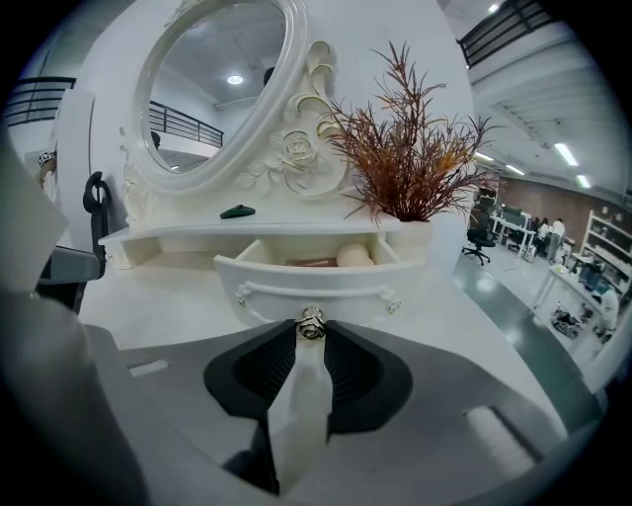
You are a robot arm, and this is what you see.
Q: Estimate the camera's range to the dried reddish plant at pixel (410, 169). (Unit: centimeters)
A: Around 15.6 centimeters.
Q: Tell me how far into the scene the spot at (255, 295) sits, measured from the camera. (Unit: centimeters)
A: Around 11.9 centimeters.
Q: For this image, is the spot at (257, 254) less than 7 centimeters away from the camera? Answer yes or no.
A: No.
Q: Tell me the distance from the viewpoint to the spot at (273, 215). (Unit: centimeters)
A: Around 19.6 centimeters.
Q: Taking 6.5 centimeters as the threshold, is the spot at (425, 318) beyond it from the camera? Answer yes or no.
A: Yes.
